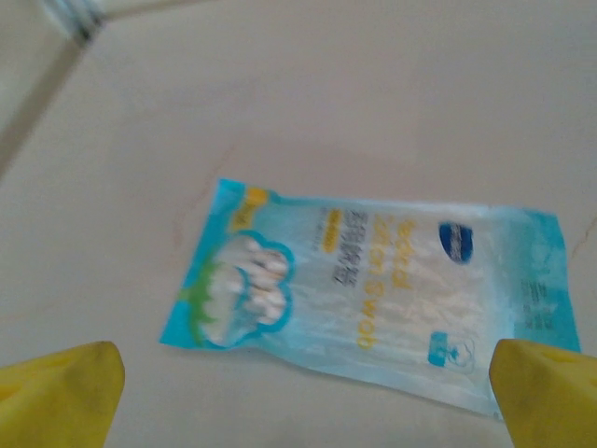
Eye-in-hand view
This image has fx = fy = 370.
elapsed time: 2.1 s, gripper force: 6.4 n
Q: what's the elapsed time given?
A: 2.1 s
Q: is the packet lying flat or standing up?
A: lying flat
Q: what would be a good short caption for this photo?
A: cotton swab packet between yellow gripper fingers
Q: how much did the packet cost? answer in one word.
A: unknown
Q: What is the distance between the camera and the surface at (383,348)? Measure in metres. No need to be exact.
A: 0.15 m.
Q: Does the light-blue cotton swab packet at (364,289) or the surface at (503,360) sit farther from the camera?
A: The light-blue cotton swab packet at (364,289).
